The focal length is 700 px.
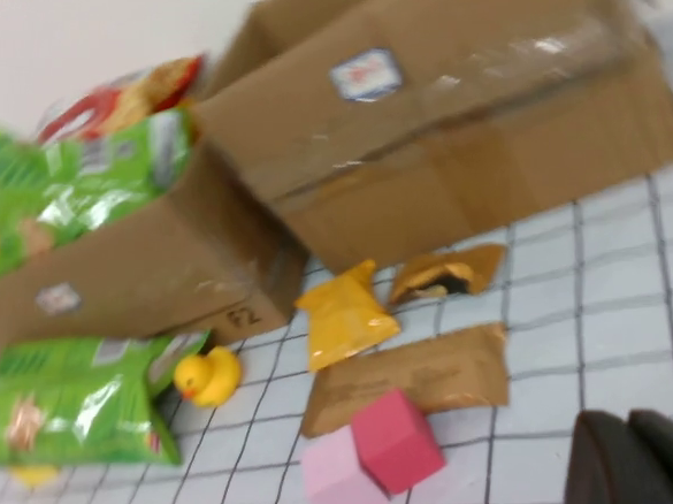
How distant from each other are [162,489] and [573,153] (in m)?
0.368

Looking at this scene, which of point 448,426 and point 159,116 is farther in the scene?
point 159,116

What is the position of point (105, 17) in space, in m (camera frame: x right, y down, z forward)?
(-0.208, -0.210, 0.643)

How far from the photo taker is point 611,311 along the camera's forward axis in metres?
0.405

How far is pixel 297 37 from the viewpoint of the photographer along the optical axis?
0.588 meters

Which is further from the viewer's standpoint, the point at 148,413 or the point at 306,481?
the point at 148,413

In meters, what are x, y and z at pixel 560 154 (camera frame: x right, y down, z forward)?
(0.146, -0.063, 0.458)

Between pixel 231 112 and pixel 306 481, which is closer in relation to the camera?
pixel 306 481

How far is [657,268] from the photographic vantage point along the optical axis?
40.9 cm

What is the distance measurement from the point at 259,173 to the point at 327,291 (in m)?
0.099

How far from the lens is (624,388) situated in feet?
1.194

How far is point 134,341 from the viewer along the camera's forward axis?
21.89 inches

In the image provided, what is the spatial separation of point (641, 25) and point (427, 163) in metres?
0.148

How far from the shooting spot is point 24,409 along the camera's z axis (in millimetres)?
533

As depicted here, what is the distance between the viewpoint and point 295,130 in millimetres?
461

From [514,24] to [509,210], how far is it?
0.467 ft

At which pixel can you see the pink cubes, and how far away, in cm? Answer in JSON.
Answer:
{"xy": [369, 456], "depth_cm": 37.5}

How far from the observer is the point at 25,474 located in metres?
0.593
